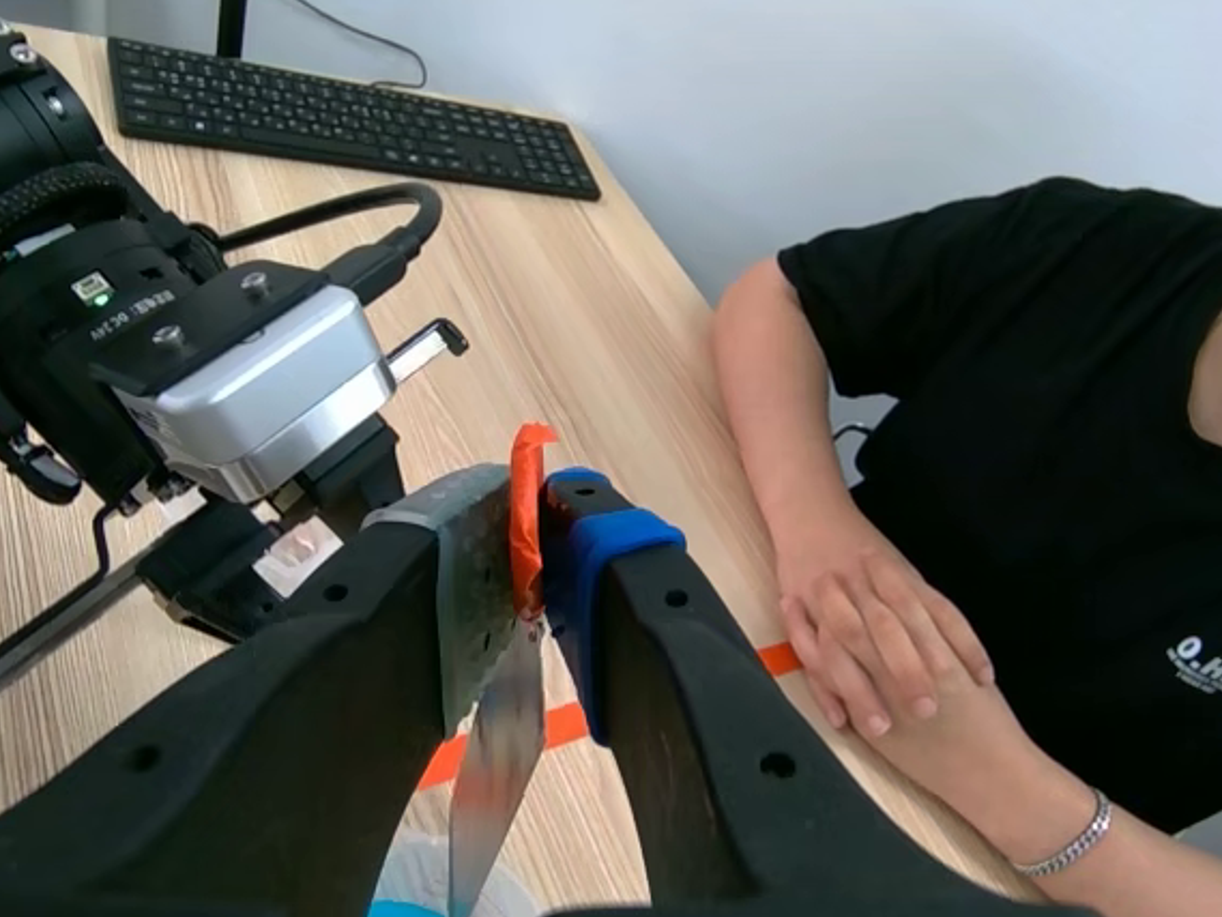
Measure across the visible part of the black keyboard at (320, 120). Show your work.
Real size ≈ 40.6 cm
Endpoints: (115, 86), (586, 164)
Size in pixels = √((586 - 115)² + (164 - 86)²) = 477 px
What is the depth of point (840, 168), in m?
0.84
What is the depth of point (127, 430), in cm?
20.8
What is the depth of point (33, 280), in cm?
20.9
